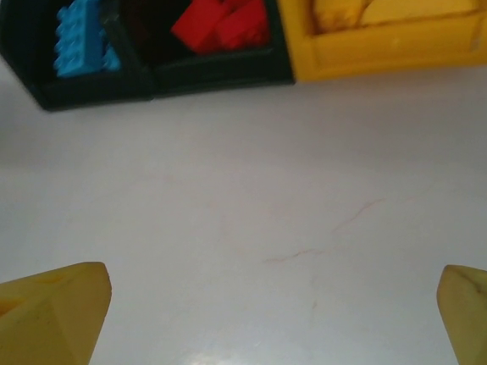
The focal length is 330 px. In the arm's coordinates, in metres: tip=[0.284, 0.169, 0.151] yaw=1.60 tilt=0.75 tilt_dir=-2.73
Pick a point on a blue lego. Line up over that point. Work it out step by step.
Blue lego: pixel (80, 47)
Where the gripper would land: (340, 255)
Gap right in the picture ~ -0.207 m
Gap up in the picture ~ 0.168 m
Picture right, in the arm's axes = (cos(yaw), sin(yaw)) = (cos(1.60), sin(1.60)) = (-0.029, 1.000)
Picture up, in the arm's axes = (-sin(yaw), cos(yaw)) = (-1.000, -0.029)
Move = gap right * picture right + gap up * picture up = -0.207 * (-0.029, 1.000) + 0.168 * (-1.000, -0.029) = (-0.162, -0.212) m
Target = tip + move = (0.284, 0.169) + (-0.162, -0.212) = (0.122, -0.043) m
Length of the move = sqrt((-0.162)**2 + (-0.212)**2) = 0.267 m
Lined up already (within 0.02 m)? 0.267 >= 0.02, so no
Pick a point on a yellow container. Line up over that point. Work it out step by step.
Yellow container: pixel (467, 39)
Where the gripper would land: (340, 255)
Gap right in the picture ~ 0.079 m
Gap up in the picture ~ 0.118 m
Picture right, in the arm's axes = (cos(yaw), sin(yaw)) = (cos(1.60), sin(1.60)) = (-0.029, 1.000)
Picture up, in the arm's axes = (-sin(yaw), cos(yaw)) = (-1.000, -0.029)
Move = gap right * picture right + gap up * picture up = 0.079 * (-0.029, 1.000) + 0.118 * (-1.000, -0.029) = (-0.120, 0.076) m
Target = tip + move = (0.284, 0.169) + (-0.120, 0.076) = (0.164, 0.245) m
Length of the move = sqrt((-0.120)**2 + 0.076**2) = 0.142 m
Lined up already (within 0.02 m)? 0.142 >= 0.02, so no
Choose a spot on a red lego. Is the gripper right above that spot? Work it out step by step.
Red lego: pixel (195, 28)
Where the gripper would land: (340, 255)
Gap right in the picture ~ -0.099 m
Gap up in the picture ~ 0.168 m
Picture right, in the arm's axes = (cos(yaw), sin(yaw)) = (cos(1.60), sin(1.60)) = (-0.029, 1.000)
Picture up, in the arm's axes = (-sin(yaw), cos(yaw)) = (-1.000, -0.029)
Move = gap right * picture right + gap up * picture up = -0.099 * (-0.029, 1.000) + 0.168 * (-1.000, -0.029) = (-0.165, -0.104) m
Target = tip + move = (0.284, 0.169) + (-0.165, -0.104) = (0.119, 0.065) m
Length of the move = sqrt((-0.165)**2 + (-0.104)**2) = 0.195 m
Lined up (within 0.02 m)? 0.195 >= 0.02, so no
